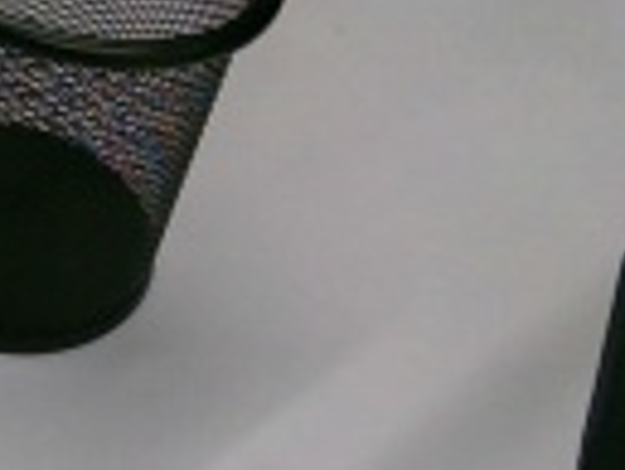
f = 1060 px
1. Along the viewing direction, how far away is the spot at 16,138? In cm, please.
21.3
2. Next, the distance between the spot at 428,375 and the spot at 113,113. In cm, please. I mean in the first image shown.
13.7
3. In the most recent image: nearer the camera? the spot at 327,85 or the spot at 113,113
spot at 113,113
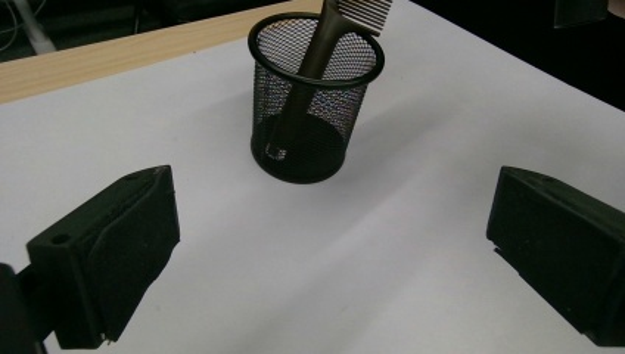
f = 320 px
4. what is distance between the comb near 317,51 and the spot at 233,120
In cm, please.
10.8
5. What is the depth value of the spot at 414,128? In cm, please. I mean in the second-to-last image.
39.2
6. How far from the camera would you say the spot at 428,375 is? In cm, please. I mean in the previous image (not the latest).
31.0
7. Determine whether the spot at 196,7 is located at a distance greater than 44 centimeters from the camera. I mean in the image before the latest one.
No.
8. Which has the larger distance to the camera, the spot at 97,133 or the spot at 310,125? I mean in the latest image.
spot at 97,133
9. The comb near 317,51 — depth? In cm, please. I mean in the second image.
23.0
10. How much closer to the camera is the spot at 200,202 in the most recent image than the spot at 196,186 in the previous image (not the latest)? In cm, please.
9.4
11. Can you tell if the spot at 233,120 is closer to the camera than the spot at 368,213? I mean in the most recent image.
No.
